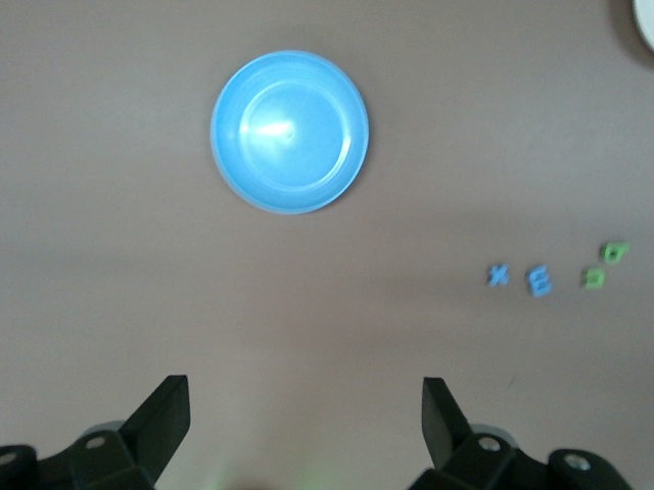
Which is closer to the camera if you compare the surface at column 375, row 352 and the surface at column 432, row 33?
The surface at column 432, row 33.
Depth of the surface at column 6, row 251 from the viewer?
0.577 m.
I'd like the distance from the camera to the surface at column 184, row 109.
0.526 m.
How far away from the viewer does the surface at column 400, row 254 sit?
0.560 m.
